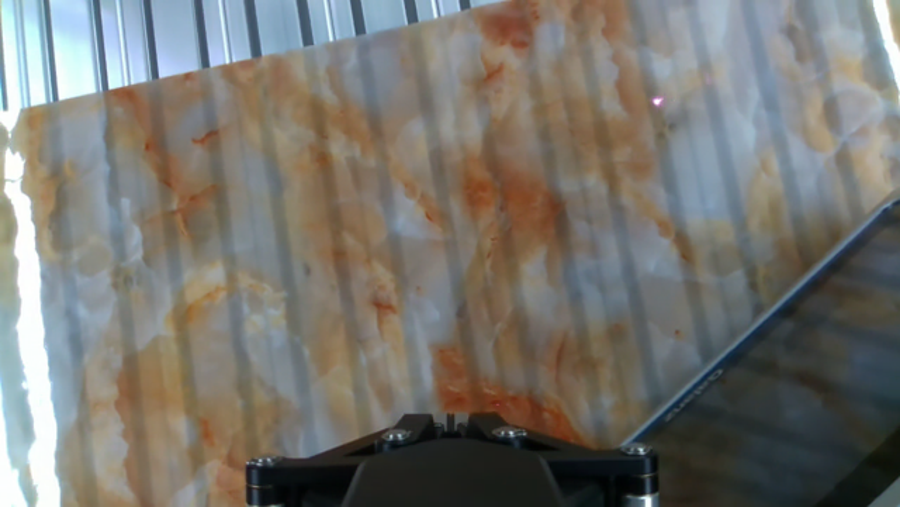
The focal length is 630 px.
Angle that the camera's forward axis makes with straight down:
8 degrees
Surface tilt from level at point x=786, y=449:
1 degree
